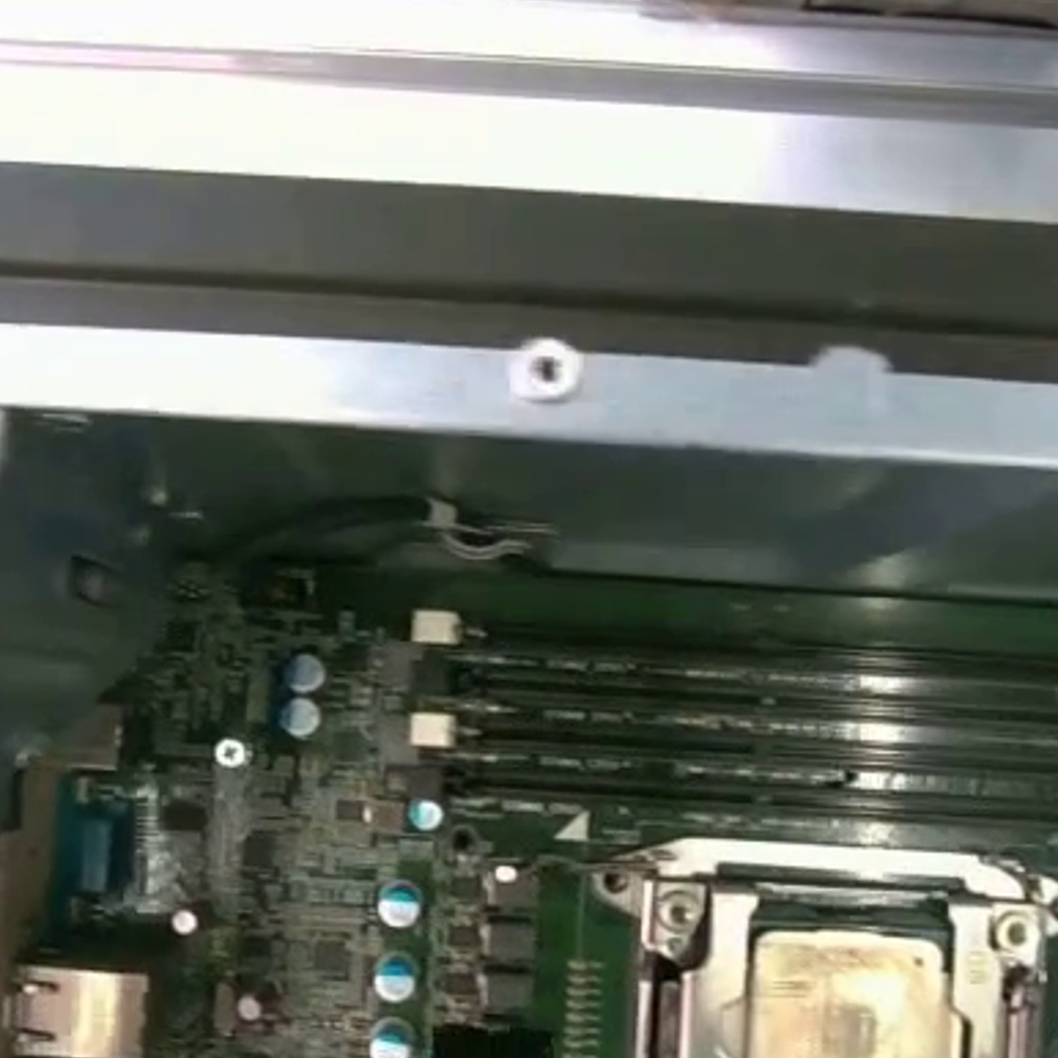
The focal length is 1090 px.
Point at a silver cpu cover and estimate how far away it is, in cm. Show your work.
Pixel: (840, 999)
Edge pixels: (638, 1013), (1037, 1035)
Apparent span = sqrt((1037 - 638)^2 + (1035 - 1013)^2) = 400 px
Actual span: about 8.1 cm
Distance = focal length * actual span / apparent span = 1090 * 8.1 / 400 = 22.1 cm
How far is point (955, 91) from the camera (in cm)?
26.0
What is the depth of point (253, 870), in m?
0.23
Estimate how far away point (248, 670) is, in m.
0.23
